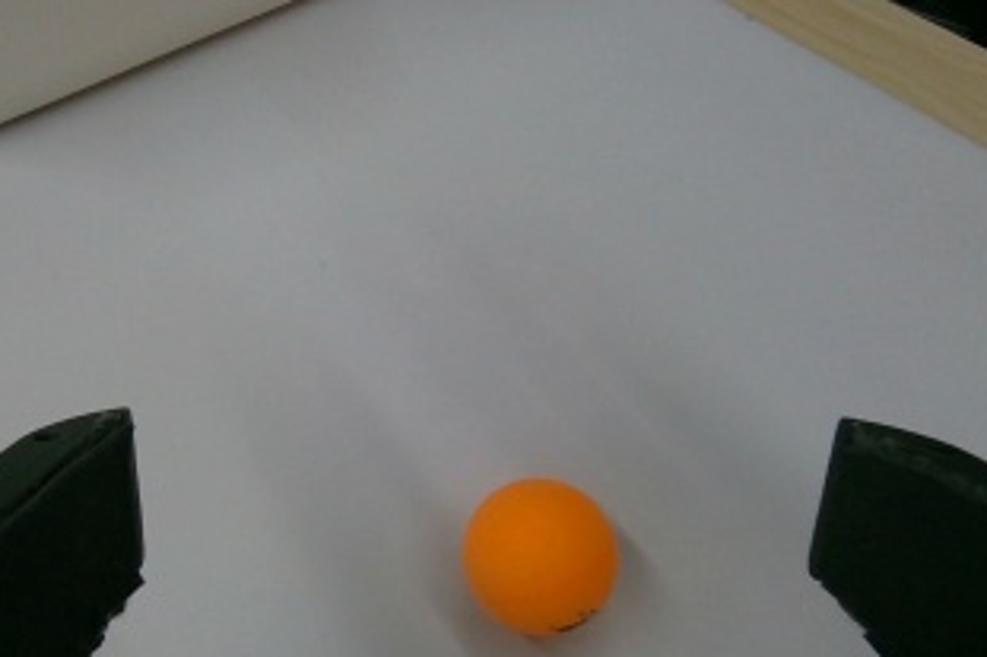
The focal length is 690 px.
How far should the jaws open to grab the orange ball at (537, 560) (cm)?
4.0 cm.

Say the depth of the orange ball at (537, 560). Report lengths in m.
0.171 m.

